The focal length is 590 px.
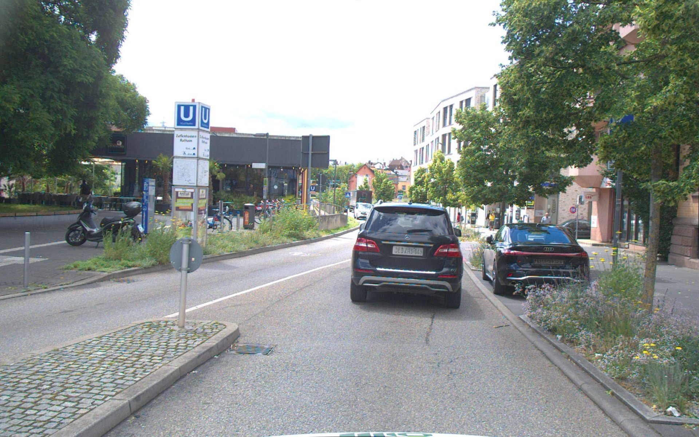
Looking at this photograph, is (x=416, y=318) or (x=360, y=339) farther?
(x=416, y=318)

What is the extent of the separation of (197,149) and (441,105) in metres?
62.0

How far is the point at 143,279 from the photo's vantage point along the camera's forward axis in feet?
40.1

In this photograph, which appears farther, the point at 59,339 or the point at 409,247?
the point at 409,247

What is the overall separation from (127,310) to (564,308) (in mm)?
6153

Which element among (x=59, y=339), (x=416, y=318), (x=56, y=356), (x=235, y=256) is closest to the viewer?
(x=56, y=356)

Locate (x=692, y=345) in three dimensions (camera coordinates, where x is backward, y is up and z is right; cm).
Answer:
(-542, -115, 311)

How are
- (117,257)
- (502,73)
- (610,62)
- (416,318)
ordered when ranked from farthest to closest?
(117,257)
(416,318)
(502,73)
(610,62)

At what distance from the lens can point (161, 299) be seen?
32.3ft

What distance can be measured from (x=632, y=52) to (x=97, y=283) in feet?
32.7

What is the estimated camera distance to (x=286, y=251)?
67.1 feet

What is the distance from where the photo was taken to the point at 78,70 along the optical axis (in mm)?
18277

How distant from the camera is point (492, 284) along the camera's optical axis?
44.7 feet

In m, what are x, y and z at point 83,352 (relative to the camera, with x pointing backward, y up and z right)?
(-5.78, -1.29, -2.67)

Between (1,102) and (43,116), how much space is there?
1566 millimetres

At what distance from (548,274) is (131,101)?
80.2 feet

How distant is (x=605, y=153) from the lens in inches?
321

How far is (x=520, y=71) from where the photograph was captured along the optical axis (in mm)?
7045

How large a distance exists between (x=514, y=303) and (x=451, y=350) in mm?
4257

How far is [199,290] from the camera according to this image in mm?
10936

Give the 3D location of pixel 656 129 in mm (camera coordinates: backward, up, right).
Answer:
(-5986, 832, 3069)

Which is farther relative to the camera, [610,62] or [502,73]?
[502,73]

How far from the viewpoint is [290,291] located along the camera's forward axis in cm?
1100
